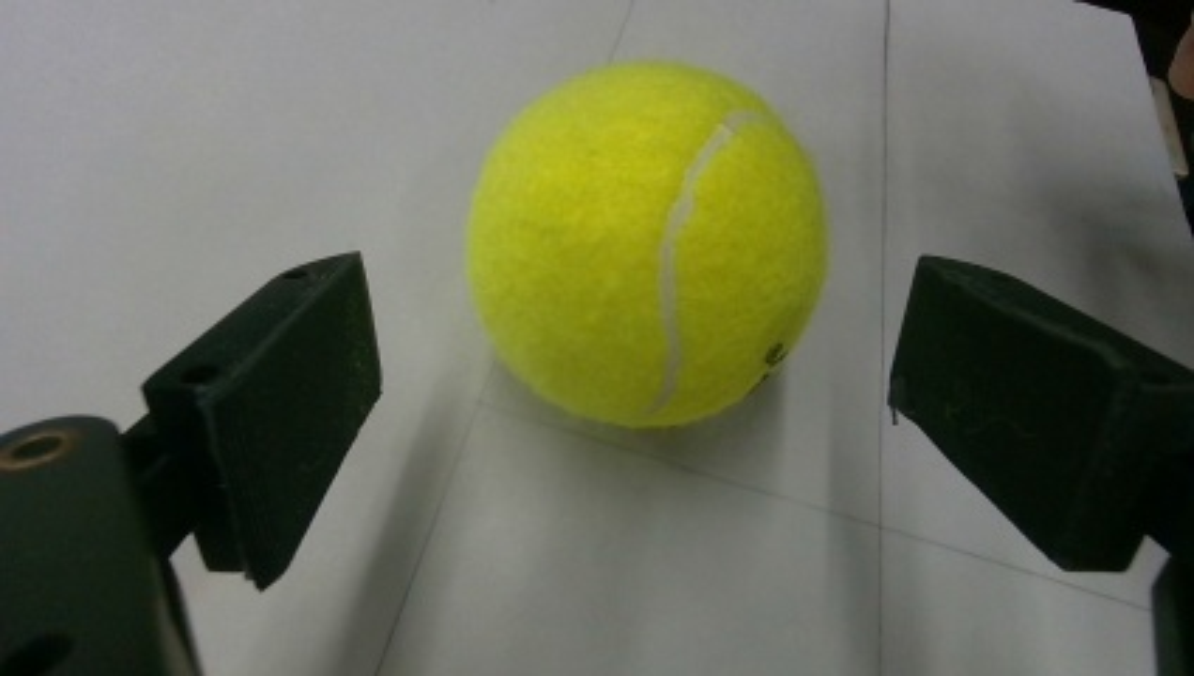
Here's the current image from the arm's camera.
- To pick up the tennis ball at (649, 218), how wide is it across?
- ~6.0cm
